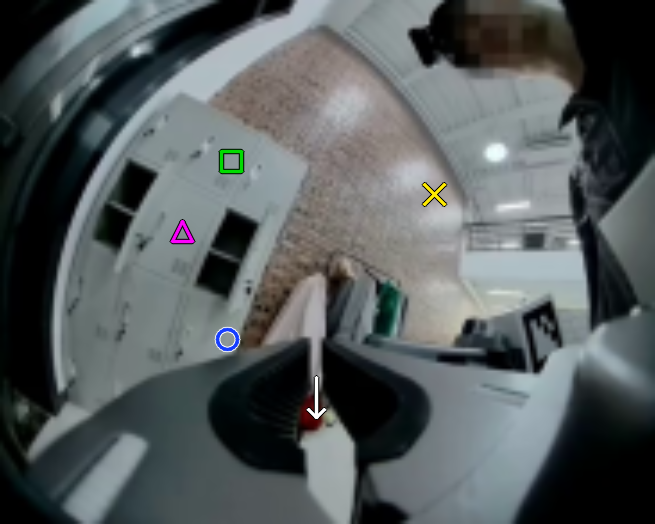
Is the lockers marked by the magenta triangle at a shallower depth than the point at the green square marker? Yes
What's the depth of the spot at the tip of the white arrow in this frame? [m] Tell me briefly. Depth: 1.04m.
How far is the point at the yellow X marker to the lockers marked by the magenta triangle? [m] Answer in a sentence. I'd say 4.14m.
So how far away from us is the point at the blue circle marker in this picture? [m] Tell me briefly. Roughly 0.75m from the viewpoint.
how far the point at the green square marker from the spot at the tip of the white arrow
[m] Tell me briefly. 1.78m
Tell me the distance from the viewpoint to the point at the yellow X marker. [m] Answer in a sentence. Its depth is about 3.21m.
